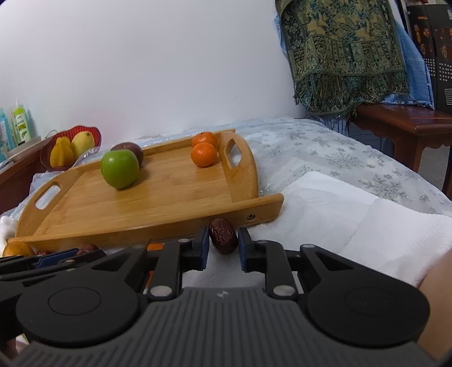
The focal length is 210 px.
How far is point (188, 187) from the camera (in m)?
0.259
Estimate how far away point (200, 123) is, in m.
0.750
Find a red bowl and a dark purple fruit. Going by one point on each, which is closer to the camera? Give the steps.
Red bowl: pixel (71, 133), depth: about 58.8 cm
Dark purple fruit: pixel (222, 232), depth: about 14.1 cm
Comparison: 14.1 < 58.8
Closer: dark purple fruit
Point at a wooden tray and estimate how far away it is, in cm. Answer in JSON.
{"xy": [175, 196], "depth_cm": 24.4}
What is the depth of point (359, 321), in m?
0.037
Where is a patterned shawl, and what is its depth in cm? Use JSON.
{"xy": [346, 60], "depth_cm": 57.1}
